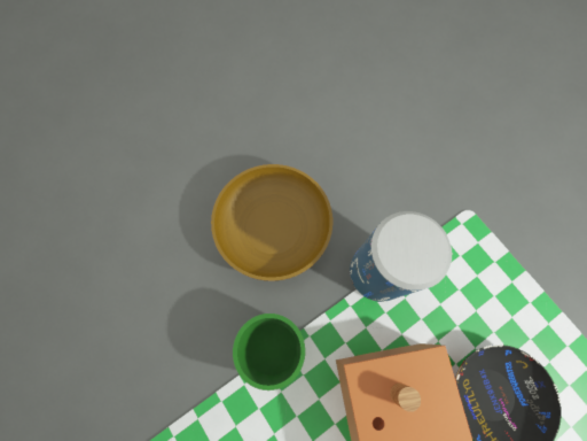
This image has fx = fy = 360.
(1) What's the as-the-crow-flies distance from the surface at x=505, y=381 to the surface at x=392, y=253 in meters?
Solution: about 0.212 m
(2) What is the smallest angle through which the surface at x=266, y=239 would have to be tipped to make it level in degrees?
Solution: about 0°
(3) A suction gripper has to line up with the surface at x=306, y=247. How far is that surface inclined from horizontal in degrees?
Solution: about 31°
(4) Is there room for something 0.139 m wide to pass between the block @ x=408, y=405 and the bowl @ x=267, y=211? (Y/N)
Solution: N
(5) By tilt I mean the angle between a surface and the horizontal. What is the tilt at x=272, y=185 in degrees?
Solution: about 35°
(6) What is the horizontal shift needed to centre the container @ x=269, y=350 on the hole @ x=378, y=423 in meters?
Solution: about 0.111 m
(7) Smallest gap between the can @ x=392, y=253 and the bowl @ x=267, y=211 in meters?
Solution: about 0.031 m
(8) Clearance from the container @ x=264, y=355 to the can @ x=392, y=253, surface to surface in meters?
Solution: about 0.077 m
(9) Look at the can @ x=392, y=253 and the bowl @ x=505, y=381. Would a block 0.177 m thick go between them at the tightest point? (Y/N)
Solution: N
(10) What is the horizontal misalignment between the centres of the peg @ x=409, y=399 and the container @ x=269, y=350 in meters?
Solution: about 0.120 m
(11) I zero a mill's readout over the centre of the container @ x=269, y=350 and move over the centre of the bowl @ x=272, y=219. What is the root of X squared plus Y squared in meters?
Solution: about 0.133 m
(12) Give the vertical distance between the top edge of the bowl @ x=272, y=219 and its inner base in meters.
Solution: about 0.032 m
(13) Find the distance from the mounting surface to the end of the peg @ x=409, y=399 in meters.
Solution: about 0.025 m
